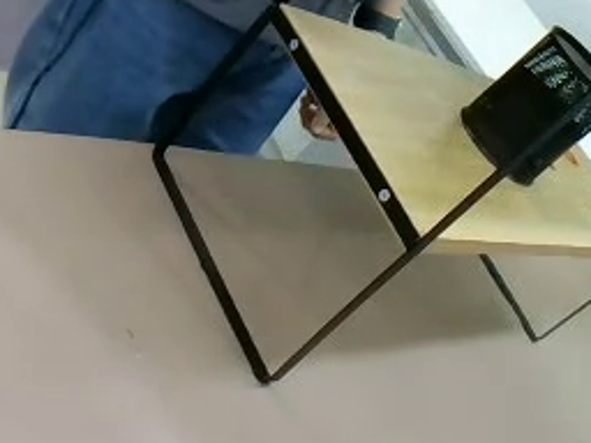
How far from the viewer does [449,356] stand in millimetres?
755

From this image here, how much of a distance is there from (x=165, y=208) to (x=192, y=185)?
0.156 feet

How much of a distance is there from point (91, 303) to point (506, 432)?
16.10 inches

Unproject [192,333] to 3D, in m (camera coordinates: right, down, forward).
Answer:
(-0.072, 0.076, 0.575)

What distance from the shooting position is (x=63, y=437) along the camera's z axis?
0.45 metres

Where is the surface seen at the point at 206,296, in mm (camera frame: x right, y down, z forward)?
(-66, 53, 610)

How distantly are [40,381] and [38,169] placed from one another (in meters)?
0.18

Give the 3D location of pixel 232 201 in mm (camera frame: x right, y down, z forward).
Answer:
(-54, -17, 707)

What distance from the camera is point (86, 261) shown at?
1.832ft

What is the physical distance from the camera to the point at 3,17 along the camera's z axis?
2.20 m

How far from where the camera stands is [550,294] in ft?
3.29

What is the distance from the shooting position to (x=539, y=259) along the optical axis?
3.472 ft

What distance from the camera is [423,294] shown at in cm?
80.6

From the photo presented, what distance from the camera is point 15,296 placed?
1.639 feet

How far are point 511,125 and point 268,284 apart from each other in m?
0.23

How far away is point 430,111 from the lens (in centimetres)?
62.5

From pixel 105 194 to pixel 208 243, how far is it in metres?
0.09
